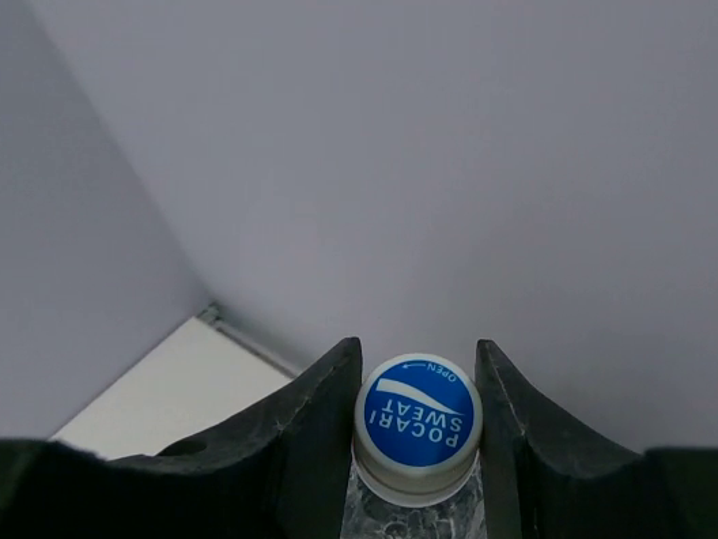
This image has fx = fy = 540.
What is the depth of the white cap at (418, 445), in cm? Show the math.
Actual size ≈ 3.4 cm
Opposite edges: (418, 354), (418, 505)
Apparent size = 505 - 354 = 151 px
Depth = focal length * actual size / apparent size = 540 * 3.4 / 151 = 12.2 cm
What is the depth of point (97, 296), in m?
0.67
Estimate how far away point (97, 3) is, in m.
0.45
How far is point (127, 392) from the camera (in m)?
0.72
